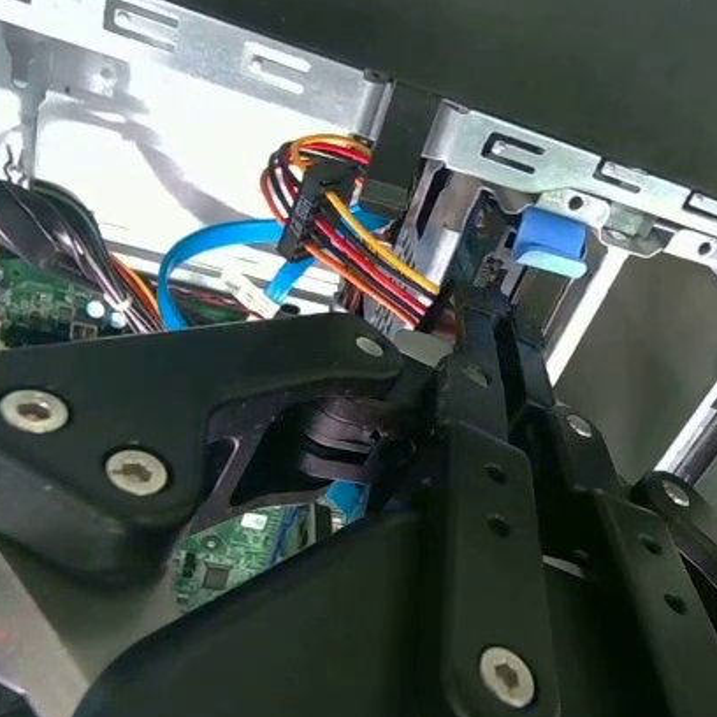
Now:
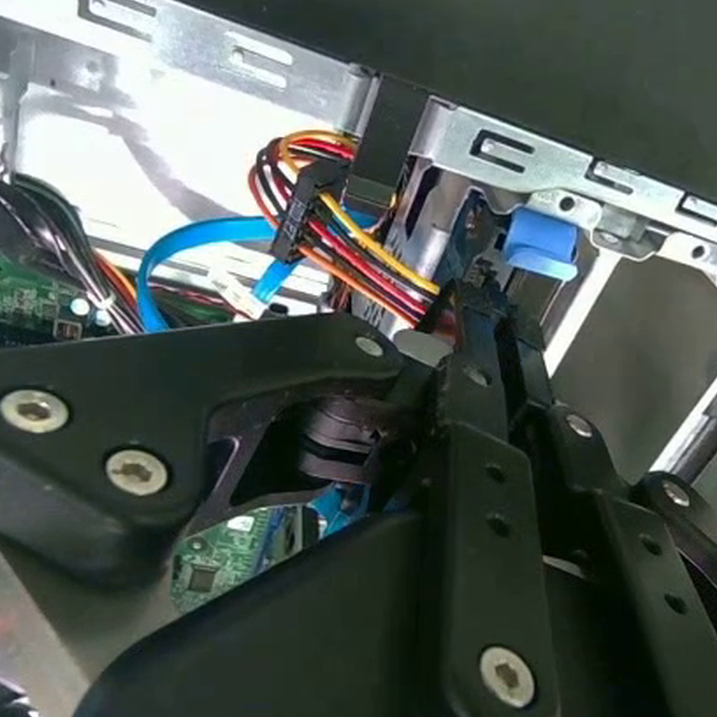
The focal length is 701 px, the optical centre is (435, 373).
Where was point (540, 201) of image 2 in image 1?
[549, 200]
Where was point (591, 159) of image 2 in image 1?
[599, 159]
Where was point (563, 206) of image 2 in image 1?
[572, 205]
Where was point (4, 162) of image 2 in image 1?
[22, 169]
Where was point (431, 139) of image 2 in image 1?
[443, 142]
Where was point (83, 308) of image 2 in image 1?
[98, 310]
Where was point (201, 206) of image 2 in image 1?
[212, 208]
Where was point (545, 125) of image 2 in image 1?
[554, 127]
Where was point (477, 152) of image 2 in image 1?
[488, 153]
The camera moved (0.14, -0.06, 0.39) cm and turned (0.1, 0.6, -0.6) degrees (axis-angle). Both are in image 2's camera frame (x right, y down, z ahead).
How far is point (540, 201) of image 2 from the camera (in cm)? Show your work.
Same point in image 1: (549, 200)
Lens distortion: small
Without the rotation = (549, 200) rotated by (-0.1, -0.6, 0.6) degrees = (543, 203)
Disparity in x = 543 - 540 = 3 px, too small to triangulate
Depth ≈ 14.9 cm
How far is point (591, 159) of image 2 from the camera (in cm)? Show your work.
Same point in image 1: (599, 159)
Lens distortion: small
Without the rotation = (599, 159) rotated by (-0.1, -0.6, 0.6) degrees = (593, 163)
Disparity in y = 163 - 159 = 4 px, too small to triangulate
Depth ≈ 13.5 cm
